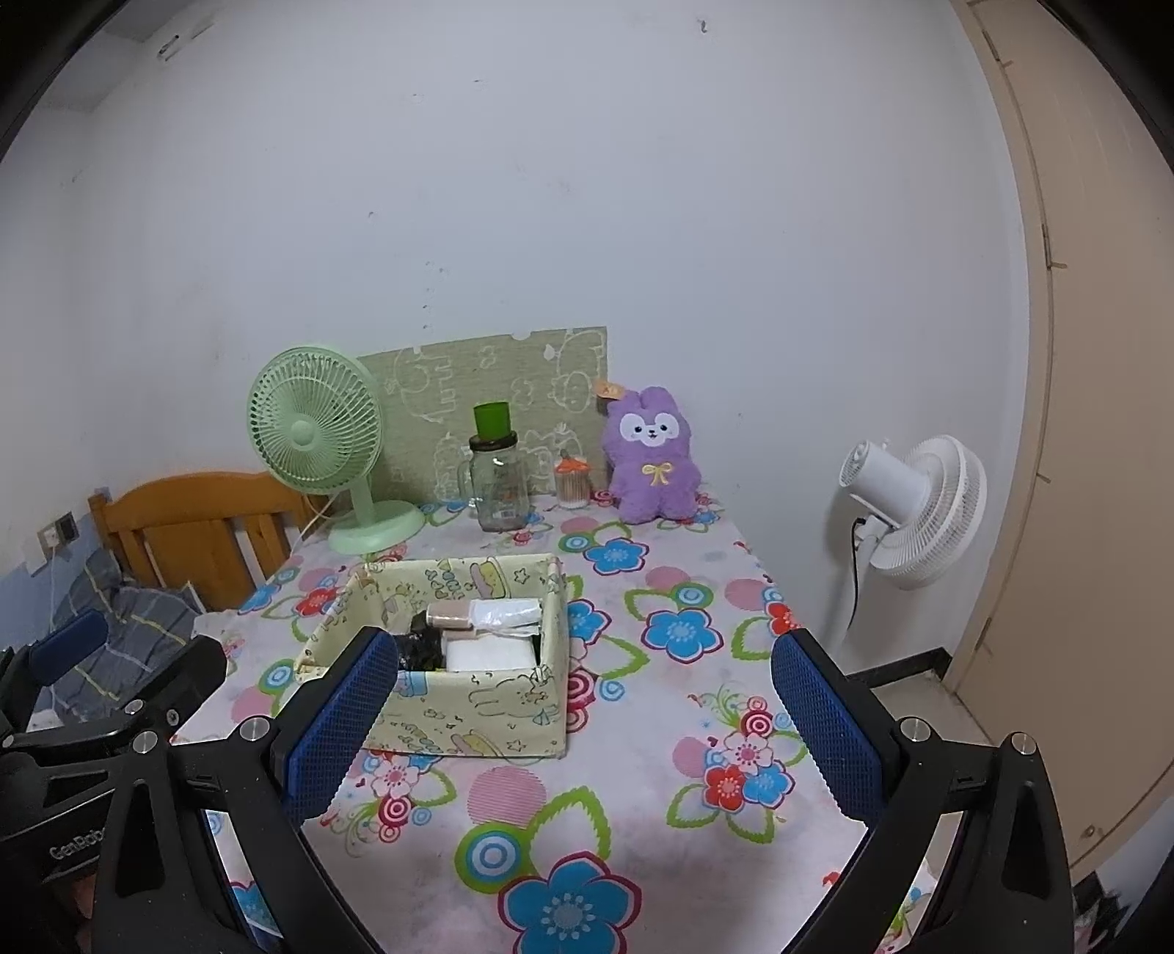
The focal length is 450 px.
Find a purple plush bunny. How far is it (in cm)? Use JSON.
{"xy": [646, 435], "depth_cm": 67.3}
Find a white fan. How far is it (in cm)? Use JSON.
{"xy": [927, 501], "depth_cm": 60.5}
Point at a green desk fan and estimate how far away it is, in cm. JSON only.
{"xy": [315, 422], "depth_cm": 51.5}
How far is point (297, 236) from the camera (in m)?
0.60
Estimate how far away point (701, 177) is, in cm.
59.8
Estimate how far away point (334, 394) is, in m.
0.51
